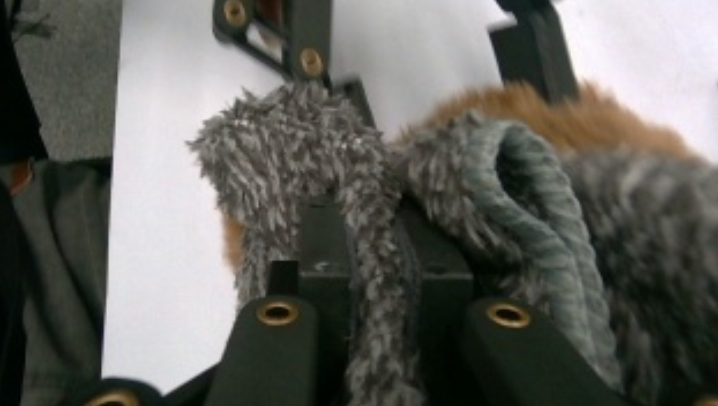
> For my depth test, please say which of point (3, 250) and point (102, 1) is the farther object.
point (102, 1)
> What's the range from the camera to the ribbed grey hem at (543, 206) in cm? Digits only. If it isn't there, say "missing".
8.7
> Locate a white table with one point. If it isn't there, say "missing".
(174, 151)
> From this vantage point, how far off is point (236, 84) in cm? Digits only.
24.7
